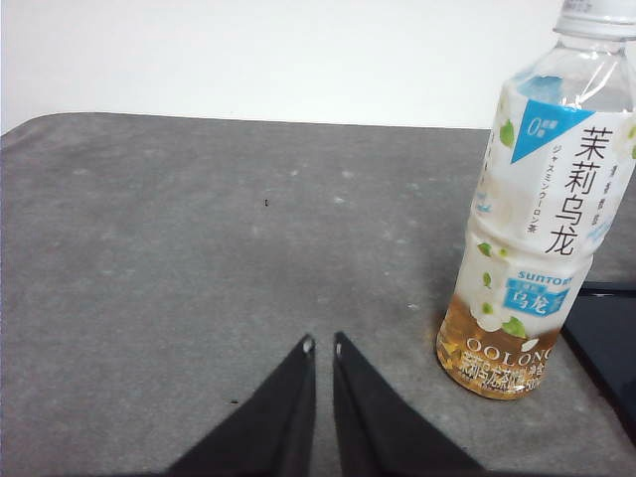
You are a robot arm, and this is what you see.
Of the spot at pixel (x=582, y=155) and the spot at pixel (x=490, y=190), the spot at pixel (x=582, y=155) is higher.
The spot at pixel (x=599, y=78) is 18.4 centimeters above the tabletop.
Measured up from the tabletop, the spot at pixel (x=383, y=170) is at 0.0 centimeters.
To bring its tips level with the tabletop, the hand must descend 12.8 centimeters.
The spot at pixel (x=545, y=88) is 17.8 centimeters above the tabletop.
